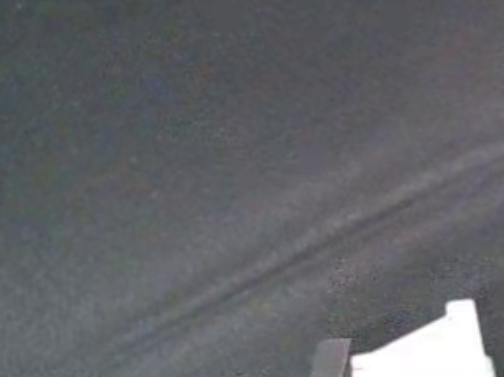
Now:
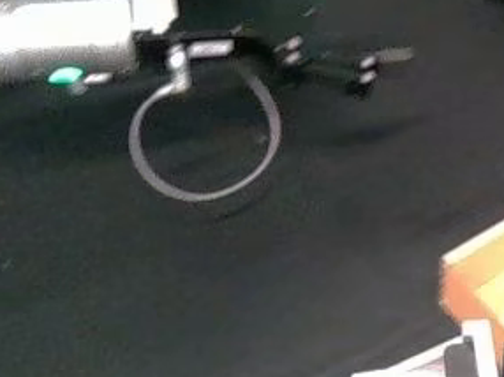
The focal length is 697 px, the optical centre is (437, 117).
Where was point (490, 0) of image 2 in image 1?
out of view
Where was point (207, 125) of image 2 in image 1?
out of view
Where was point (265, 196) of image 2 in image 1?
out of view
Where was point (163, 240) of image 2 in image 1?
out of view
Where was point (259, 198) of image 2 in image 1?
out of view
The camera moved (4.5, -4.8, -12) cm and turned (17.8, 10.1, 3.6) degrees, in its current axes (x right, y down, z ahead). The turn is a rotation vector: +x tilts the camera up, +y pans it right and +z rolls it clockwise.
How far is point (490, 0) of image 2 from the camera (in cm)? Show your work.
Match in image 1: out of view, so can't triangulate
Estimated depth ~ 63.8 cm
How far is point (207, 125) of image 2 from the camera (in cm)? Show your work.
Match in image 1: out of view, so can't triangulate
Estimated depth ~ 48.2 cm
